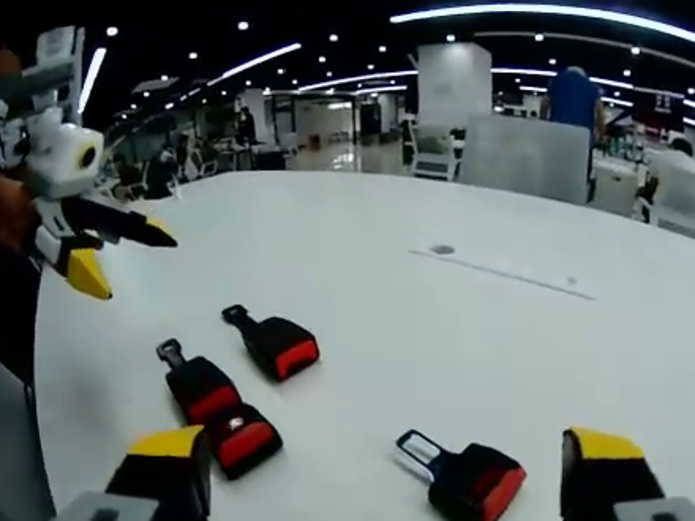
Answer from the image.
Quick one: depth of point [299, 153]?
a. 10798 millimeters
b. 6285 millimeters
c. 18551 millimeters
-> b
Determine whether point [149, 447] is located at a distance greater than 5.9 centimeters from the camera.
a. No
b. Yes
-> b
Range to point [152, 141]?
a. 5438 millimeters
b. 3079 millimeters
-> a
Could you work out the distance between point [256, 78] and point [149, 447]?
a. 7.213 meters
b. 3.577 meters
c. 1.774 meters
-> a
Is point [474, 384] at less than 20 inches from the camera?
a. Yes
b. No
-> a
